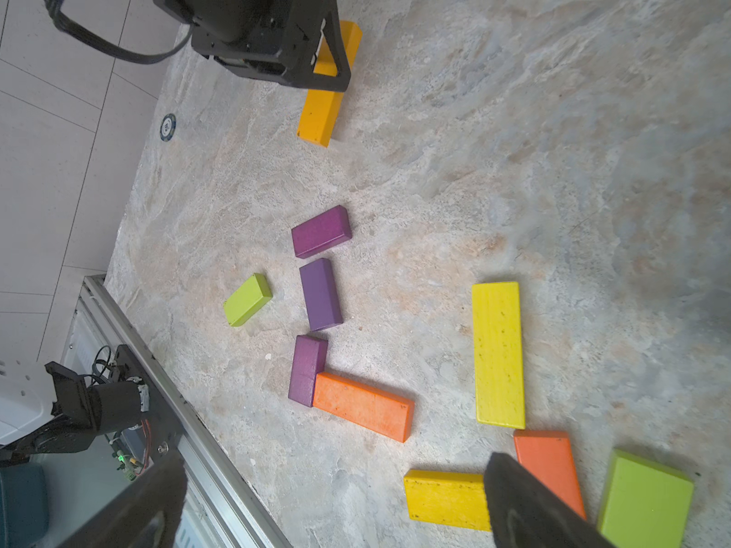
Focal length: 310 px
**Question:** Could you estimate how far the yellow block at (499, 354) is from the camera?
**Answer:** 21.9 cm.

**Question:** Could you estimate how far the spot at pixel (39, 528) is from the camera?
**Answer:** 53.0 cm.

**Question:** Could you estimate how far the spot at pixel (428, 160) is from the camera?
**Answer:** 27.4 cm.

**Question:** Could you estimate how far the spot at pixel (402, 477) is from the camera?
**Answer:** 23.9 cm.

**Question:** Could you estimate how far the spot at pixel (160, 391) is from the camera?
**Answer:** 41.0 cm.

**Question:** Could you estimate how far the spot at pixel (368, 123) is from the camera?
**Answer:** 30.6 cm.

